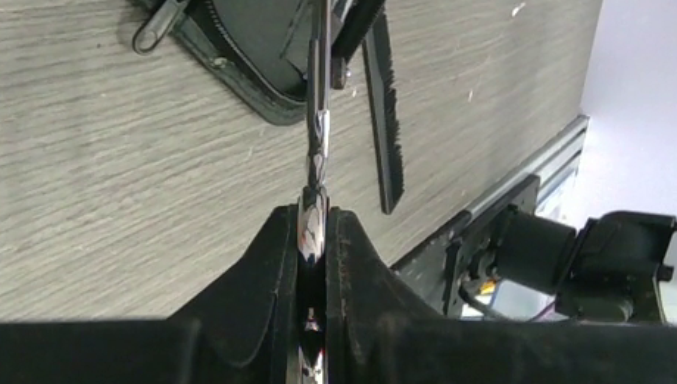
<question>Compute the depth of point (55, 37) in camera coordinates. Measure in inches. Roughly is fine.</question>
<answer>7 in.</answer>
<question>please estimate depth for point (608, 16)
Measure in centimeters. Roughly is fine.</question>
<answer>73 cm.</answer>
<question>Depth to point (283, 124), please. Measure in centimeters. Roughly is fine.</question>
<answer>27 cm.</answer>
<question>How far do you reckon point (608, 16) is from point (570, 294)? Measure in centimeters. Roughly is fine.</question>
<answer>38 cm.</answer>
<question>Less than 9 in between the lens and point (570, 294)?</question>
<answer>No.</answer>
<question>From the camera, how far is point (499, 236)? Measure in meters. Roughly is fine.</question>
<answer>0.56 m.</answer>
